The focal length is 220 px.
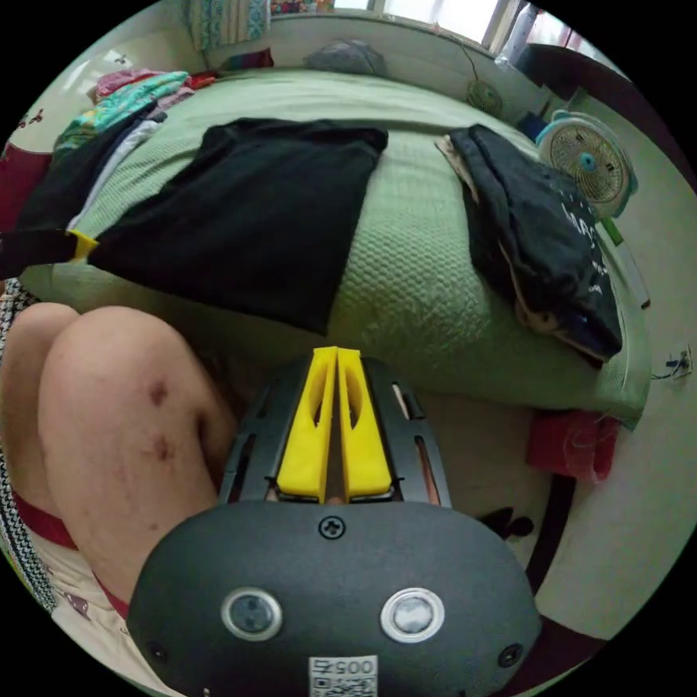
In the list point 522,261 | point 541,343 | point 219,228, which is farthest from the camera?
point 541,343

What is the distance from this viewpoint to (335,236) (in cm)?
17.8

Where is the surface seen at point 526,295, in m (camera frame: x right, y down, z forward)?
(0.138, -0.042, 0.139)

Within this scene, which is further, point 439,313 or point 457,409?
point 457,409

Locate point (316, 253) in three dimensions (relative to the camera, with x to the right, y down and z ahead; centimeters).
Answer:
(-2.6, -7.9, 17.5)

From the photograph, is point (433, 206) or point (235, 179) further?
point (433, 206)

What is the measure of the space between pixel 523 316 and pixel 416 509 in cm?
20.2

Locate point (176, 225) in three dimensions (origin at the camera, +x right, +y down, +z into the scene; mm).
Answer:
(-169, -126, 163)

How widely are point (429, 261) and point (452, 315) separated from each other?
5.1 cm

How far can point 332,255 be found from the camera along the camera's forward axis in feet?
0.584

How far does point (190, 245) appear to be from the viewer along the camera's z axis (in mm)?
162

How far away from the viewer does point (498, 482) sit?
594 millimetres

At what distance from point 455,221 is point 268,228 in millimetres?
187

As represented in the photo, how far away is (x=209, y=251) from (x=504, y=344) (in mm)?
289

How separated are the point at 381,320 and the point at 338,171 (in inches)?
6.57

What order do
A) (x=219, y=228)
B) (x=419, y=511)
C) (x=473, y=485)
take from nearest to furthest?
(x=419, y=511), (x=219, y=228), (x=473, y=485)

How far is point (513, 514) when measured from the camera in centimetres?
55.8

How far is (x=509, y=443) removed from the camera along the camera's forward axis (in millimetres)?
642

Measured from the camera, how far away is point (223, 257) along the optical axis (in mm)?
166

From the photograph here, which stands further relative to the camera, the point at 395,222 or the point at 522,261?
the point at 395,222

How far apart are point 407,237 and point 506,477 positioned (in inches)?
34.20

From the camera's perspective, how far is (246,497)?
0.053m

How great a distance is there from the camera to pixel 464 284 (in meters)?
0.183
